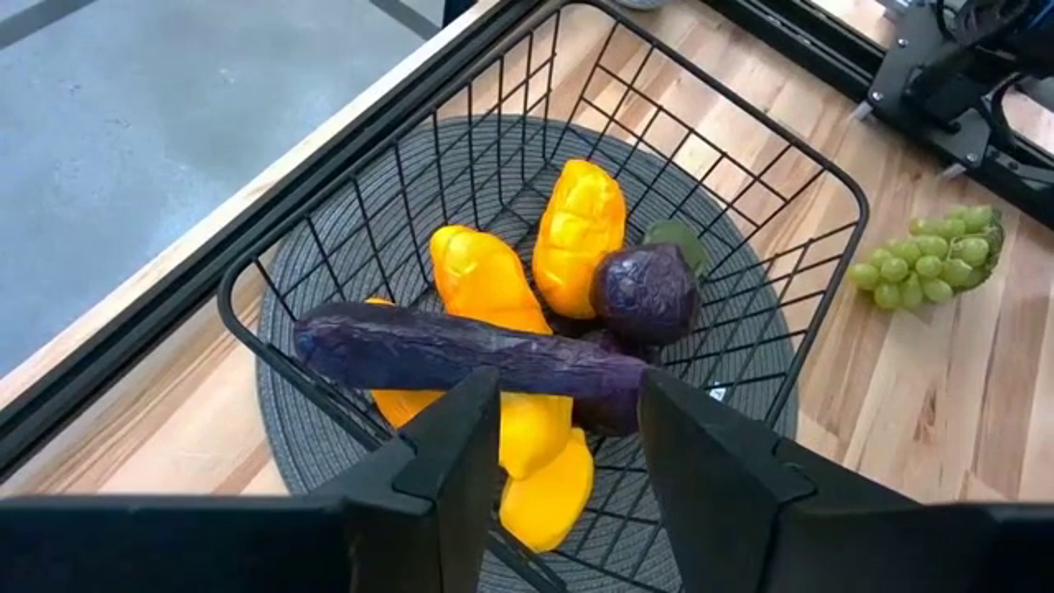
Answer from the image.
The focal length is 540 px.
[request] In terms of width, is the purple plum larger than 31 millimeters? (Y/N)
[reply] Y
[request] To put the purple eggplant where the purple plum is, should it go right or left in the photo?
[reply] right
